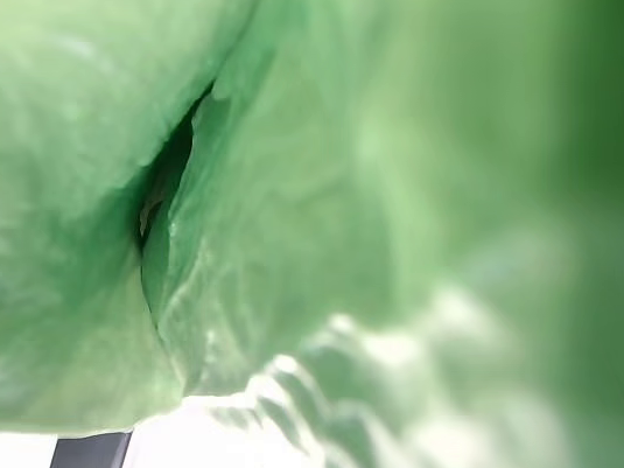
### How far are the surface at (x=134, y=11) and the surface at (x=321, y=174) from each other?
Approximately 2.4 centimetres

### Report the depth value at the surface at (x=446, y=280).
Approximately 3.3 centimetres

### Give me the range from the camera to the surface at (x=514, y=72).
Approximately 2.9 centimetres

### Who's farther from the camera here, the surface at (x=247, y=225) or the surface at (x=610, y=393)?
The surface at (x=247, y=225)

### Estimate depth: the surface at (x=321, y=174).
Approximately 4.5 centimetres

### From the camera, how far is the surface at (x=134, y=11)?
Approximately 3.2 centimetres

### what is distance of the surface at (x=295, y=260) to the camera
Approximately 5.0 centimetres

